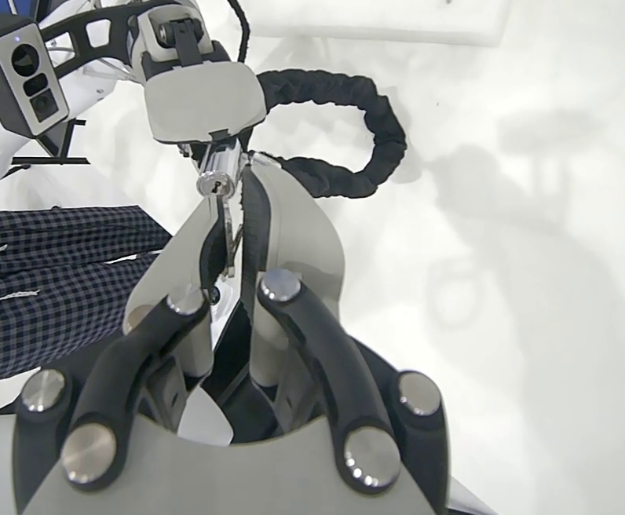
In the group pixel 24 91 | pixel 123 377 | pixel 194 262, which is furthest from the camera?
pixel 24 91

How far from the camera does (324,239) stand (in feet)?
0.343

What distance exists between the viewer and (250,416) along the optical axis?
0.900 metres

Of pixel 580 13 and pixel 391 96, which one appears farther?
pixel 391 96

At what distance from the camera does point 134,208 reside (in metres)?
0.977

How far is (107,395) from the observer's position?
65 mm

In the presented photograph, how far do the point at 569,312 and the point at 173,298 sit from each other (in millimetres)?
396

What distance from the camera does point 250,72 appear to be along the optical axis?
18.2 centimetres

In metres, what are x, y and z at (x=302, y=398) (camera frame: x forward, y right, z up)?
(0.083, -0.003, -0.029)

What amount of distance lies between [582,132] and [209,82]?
0.332m

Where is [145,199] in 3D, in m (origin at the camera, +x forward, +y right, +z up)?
(0.613, -0.294, 0.099)

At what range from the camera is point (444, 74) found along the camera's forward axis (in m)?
0.374

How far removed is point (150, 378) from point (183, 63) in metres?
0.168

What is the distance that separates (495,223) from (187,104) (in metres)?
0.326

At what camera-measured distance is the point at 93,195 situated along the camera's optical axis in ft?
5.217

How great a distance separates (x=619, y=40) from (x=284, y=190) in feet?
1.210

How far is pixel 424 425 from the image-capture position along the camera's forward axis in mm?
73

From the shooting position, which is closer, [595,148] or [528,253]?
[595,148]

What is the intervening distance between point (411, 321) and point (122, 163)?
547 mm

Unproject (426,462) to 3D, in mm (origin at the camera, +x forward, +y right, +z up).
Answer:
(69, 18, -33)

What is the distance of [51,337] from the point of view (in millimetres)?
719

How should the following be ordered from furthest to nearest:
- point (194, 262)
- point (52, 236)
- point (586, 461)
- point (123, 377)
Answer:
point (52, 236), point (586, 461), point (194, 262), point (123, 377)

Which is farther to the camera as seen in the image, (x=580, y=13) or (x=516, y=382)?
(x=516, y=382)
